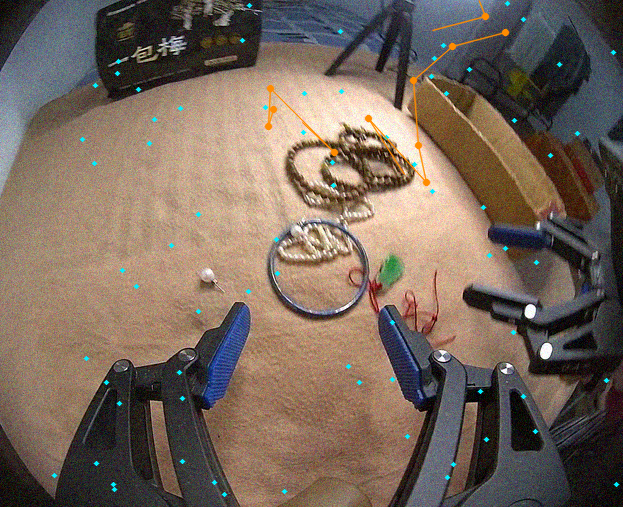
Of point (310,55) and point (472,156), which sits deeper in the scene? point (310,55)
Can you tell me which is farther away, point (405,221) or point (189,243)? point (405,221)
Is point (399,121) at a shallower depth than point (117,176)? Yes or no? no
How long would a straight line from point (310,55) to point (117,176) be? 352 millimeters
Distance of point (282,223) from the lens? 173 millimeters
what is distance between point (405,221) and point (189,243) 174 millimeters
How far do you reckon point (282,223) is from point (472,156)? 226 millimeters
